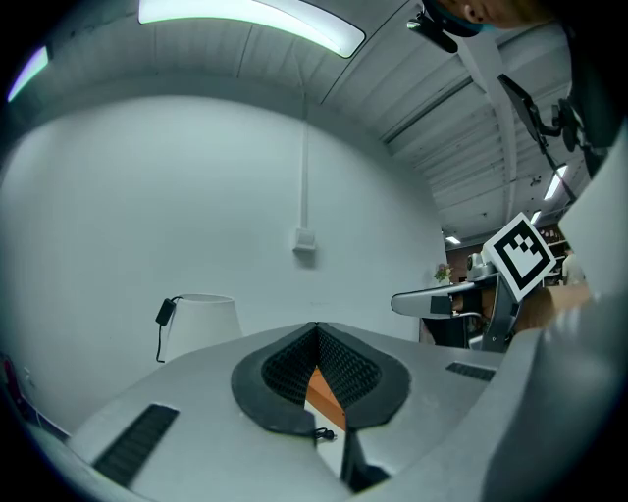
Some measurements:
Q1. How far does the camera sit from the point at x=236, y=202 in inches?
A1. 20.6 inches

Q2. please estimate depth for the point at x=226, y=235
Measure in inches.
A2. 19.1 inches

Q3. Which one is more distant from the lens: the point at x=436, y=275 or the point at x=287, y=268?
A3. The point at x=436, y=275

Q4. Is the point at x=235, y=233 less than 10 inches away from where the picture was taken?
A4. No

Q5. For the point at x=267, y=212 and the point at x=393, y=174, which is farther from the camera?
A5. The point at x=393, y=174

